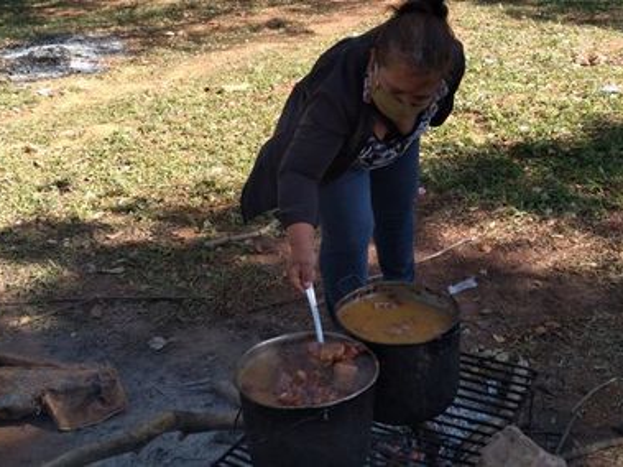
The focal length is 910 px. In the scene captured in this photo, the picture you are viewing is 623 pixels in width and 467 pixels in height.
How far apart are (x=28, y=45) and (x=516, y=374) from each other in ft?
27.3

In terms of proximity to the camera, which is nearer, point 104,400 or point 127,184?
point 104,400

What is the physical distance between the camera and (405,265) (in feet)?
10.6

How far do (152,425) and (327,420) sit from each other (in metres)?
1.09

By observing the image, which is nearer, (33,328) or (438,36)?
(438,36)

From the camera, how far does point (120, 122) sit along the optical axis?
6932mm

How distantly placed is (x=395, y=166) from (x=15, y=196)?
3.37 metres

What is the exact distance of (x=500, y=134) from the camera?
5932 millimetres

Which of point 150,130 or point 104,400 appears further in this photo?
point 150,130

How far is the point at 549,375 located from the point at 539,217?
4.94ft

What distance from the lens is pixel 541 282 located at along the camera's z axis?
13.6ft

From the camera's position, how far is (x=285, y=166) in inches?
94.3

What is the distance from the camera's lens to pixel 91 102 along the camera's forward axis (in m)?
7.61

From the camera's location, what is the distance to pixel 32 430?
3321mm

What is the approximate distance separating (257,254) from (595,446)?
2.16m

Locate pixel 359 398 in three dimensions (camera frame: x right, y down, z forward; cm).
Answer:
(12, 41, 223)

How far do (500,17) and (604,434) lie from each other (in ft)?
23.9

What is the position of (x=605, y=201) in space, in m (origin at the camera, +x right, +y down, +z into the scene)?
(1.58, -0.17, 4.83)

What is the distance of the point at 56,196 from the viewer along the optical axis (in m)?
5.56

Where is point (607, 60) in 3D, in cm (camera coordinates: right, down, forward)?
(246, -144, 746)

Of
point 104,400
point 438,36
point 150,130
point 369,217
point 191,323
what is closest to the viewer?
point 438,36

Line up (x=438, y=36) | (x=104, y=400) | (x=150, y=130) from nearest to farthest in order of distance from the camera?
(x=438, y=36), (x=104, y=400), (x=150, y=130)

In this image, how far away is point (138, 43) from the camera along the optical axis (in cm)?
985
